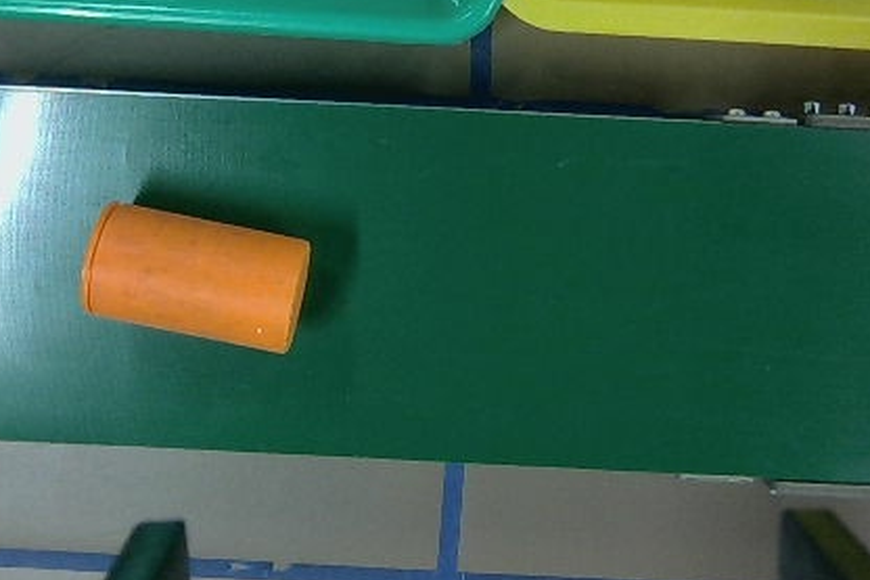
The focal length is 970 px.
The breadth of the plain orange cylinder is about 44 mm.
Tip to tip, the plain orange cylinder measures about 86 mm.
